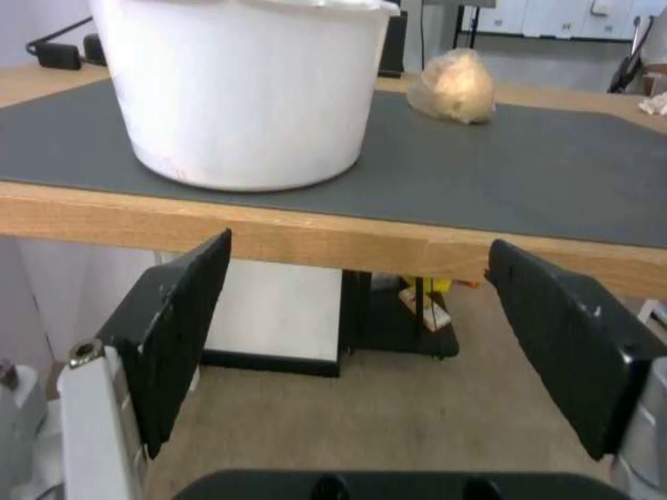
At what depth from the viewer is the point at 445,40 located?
107.49 inches

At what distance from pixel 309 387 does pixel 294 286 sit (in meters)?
0.274

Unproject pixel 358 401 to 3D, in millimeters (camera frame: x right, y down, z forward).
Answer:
(94, 369, 1115)

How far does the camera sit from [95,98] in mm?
392

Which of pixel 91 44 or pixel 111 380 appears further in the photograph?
pixel 91 44

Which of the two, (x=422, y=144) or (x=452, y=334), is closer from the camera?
(x=422, y=144)

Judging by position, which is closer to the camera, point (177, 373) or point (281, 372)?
point (177, 373)

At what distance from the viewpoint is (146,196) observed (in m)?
0.235

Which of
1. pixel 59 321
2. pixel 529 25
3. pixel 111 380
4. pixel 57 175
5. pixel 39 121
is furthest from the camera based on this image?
pixel 529 25

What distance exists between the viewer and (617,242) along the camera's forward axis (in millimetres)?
231

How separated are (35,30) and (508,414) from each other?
5.003 ft

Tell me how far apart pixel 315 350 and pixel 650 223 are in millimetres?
992

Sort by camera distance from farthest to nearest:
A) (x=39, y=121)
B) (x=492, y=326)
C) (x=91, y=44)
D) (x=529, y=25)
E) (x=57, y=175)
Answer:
(x=529, y=25) → (x=492, y=326) → (x=91, y=44) → (x=39, y=121) → (x=57, y=175)

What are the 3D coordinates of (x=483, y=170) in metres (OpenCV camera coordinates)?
(0.143, -0.057, 0.313)

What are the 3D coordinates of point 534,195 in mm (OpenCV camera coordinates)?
(170, -35, 278)

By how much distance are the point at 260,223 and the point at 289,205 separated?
0.023m

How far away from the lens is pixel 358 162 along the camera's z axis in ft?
0.986

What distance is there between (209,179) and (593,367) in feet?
0.718

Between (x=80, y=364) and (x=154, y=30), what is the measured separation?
171mm

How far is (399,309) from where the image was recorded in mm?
1331

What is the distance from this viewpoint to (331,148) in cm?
24.1

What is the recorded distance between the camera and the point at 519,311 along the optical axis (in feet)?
0.354

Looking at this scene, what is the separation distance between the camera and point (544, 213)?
0.255m
